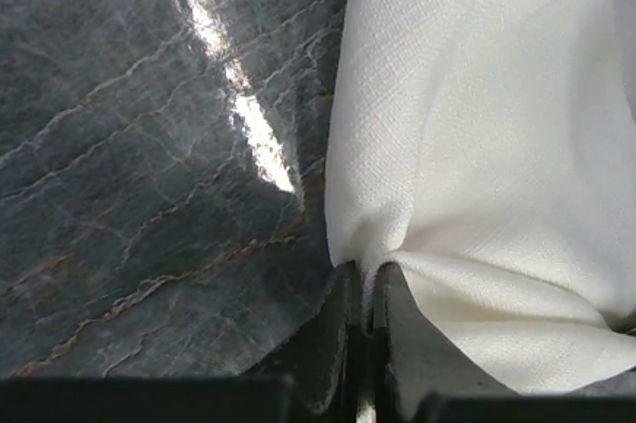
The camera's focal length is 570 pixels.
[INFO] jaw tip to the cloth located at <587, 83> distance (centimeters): 8.9
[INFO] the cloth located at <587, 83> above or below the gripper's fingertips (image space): above
